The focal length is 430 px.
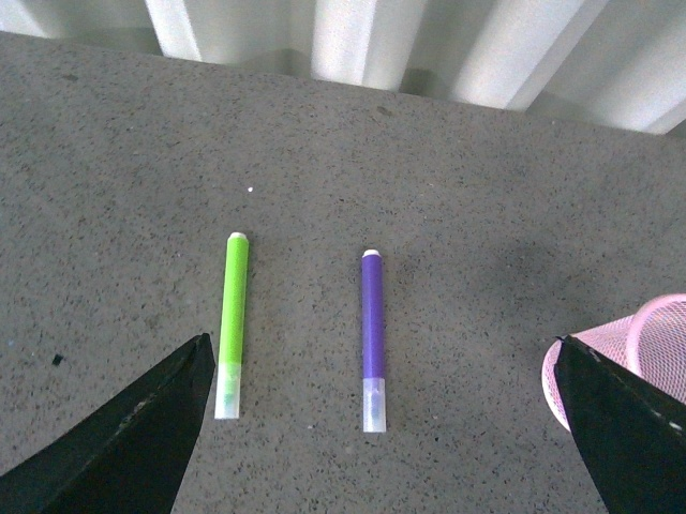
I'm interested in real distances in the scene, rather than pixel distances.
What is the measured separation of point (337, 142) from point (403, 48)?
0.339 feet

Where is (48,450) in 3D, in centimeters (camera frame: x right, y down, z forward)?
(-4.4, 2.8, 6.4)

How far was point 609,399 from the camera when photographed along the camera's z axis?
83 millimetres

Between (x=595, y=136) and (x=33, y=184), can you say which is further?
(x=595, y=136)

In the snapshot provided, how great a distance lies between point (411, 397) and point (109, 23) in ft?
1.465

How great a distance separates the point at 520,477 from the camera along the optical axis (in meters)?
0.291

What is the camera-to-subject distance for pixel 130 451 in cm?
6.7

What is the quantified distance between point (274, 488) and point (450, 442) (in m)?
0.121

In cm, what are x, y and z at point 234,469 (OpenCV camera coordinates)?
(-6.9, 13.1, 26.9)

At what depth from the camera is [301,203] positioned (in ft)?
1.158

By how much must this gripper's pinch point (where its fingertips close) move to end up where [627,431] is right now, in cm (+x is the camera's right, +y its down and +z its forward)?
(4.4, 1.0, -2.3)

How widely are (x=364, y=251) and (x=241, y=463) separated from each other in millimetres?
176

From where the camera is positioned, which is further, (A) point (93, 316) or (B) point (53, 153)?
(B) point (53, 153)

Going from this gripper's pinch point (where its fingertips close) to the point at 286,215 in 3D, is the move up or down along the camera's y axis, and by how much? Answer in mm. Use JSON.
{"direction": "up", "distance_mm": 60}

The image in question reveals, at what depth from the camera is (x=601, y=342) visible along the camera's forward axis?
0.891 feet

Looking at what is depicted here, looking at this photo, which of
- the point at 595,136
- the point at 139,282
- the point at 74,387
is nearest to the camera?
the point at 74,387

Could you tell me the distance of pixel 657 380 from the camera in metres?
0.281

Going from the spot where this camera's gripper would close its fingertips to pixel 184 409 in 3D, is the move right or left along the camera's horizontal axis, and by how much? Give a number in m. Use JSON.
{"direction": "left", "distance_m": 0.040}

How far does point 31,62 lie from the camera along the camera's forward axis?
37.6cm

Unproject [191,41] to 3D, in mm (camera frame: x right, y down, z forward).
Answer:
(-133, -195, 372)

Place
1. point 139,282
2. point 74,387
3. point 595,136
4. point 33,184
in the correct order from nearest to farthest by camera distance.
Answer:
1. point 74,387
2. point 139,282
3. point 33,184
4. point 595,136

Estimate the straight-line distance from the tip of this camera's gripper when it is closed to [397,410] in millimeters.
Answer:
214

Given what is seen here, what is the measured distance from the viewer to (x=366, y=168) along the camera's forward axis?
14.82 inches

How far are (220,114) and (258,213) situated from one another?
108 millimetres

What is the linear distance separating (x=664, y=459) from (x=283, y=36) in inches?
17.67

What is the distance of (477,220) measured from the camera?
14.62 inches

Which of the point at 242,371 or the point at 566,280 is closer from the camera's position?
the point at 242,371
